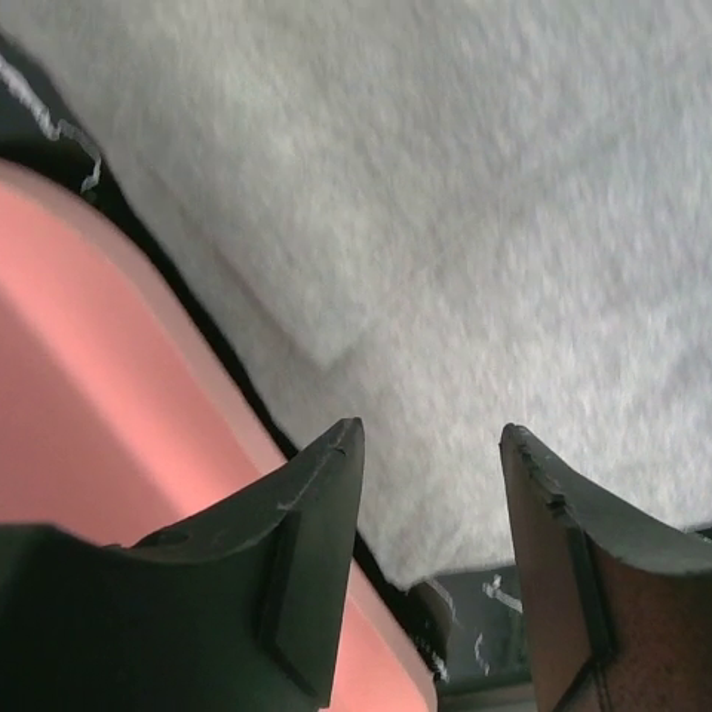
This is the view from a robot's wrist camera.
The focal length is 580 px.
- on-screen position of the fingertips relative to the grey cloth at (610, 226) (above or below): below
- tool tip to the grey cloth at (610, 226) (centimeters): 10
